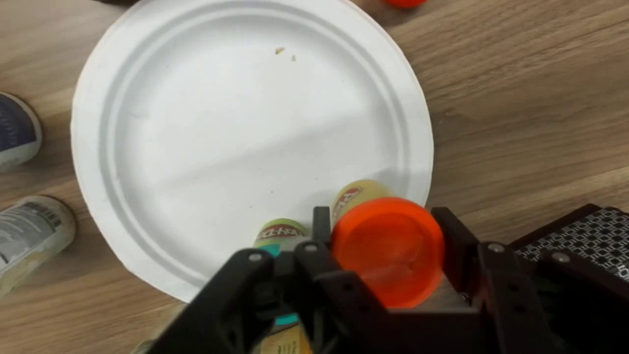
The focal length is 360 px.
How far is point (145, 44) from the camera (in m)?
0.195
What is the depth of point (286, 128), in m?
0.232
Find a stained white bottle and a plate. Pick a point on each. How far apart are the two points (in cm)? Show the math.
Stained white bottle: pixel (20, 128), depth ≈ 21.2 cm
Plate: pixel (249, 103), depth ≈ 22.6 cm
Gap across the image ≈ 13.3 cm
Depth gap = 22.6 - 21.2 = 1.4 cm
Total distance = √(gap across the image² + depth gap²) = √(13.3² + 1.4²) = 13.4 cm
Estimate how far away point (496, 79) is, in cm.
22.8
